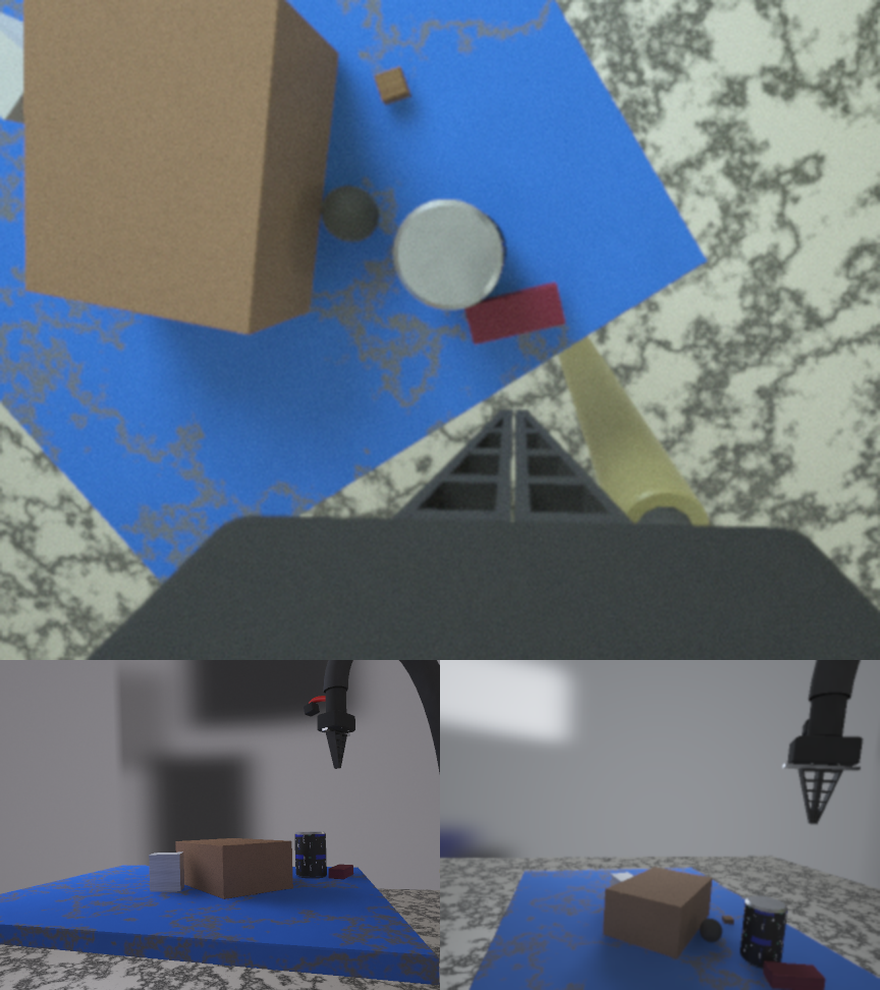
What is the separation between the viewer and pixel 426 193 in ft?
1.322

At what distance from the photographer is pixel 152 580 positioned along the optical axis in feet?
5.625

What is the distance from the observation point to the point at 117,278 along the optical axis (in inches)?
14.26

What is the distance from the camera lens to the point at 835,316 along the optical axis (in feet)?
3.662

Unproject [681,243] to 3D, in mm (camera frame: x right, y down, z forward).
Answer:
(219, -79, 369)

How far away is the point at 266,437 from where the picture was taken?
0.484 meters

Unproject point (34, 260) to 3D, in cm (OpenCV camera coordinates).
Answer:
(-27.9, -5.1, 37.1)

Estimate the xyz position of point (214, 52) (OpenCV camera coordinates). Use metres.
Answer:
(-0.139, -0.181, 0.314)

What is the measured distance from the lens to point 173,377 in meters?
0.488

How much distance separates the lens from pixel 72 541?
1.729m

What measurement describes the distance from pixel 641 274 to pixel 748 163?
1040 mm

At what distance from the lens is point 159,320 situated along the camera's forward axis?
47.7 cm

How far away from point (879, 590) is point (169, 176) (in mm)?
2070

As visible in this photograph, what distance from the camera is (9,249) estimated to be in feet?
1.600
